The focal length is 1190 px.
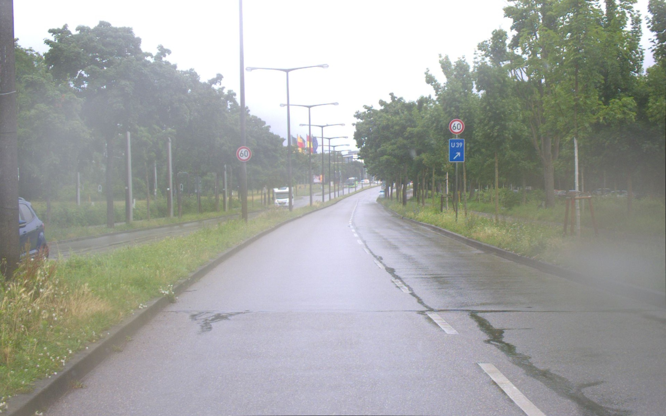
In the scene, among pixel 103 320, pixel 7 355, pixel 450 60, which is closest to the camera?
pixel 7 355

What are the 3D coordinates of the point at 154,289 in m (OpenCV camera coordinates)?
(-2.35, 1.14, 15.84)

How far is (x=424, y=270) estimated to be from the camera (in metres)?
47.2

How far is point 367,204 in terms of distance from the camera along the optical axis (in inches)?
1850

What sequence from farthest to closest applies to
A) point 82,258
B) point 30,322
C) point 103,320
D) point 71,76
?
point 71,76 > point 82,258 > point 103,320 > point 30,322

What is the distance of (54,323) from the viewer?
10.3 metres

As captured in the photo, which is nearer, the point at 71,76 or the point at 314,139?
the point at 314,139

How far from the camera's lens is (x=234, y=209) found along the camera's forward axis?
153 ft

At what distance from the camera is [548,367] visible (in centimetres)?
1040

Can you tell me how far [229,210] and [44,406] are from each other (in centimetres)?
3893

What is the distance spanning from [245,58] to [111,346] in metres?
36.4

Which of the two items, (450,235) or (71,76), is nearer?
(450,235)

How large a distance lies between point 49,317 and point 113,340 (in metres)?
0.78

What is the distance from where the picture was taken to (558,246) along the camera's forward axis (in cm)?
2515

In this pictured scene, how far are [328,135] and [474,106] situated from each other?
645 cm

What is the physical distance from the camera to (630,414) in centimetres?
823

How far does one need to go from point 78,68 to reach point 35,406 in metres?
53.8

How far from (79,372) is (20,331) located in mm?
1057

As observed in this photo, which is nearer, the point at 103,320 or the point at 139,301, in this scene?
the point at 103,320

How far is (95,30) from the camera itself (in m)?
61.1

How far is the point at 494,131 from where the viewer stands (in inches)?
1599

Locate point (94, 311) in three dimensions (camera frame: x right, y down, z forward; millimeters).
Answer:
(-2409, 1098, 12143)

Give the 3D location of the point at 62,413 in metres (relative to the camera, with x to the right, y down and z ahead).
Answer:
(-1.90, 1.48, 8.43)
